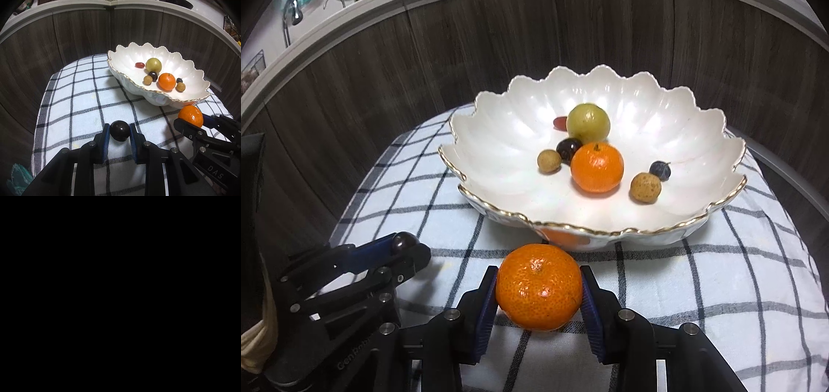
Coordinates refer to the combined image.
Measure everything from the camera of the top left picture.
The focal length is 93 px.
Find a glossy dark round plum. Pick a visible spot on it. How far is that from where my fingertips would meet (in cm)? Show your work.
Where the fingertips would meet: pixel (118, 126), depth ≈ 13.1 cm
Glossy dark round plum: pixel (119, 132), depth ≈ 10.3 cm
Forward = object depth − fingertip depth = 10.3 − 13.1 = -2.8 cm
Right of the fingertips ≈ 0.1 cm
Down from the fingertips ≈ 0.0 cm
Total distance = √(forward² + right² + down²) = √((-2.8)² + 0.1² + 0.0²) = 2.8 cm
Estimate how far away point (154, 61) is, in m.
0.221
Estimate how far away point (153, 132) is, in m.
0.148
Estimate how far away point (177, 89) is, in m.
0.208
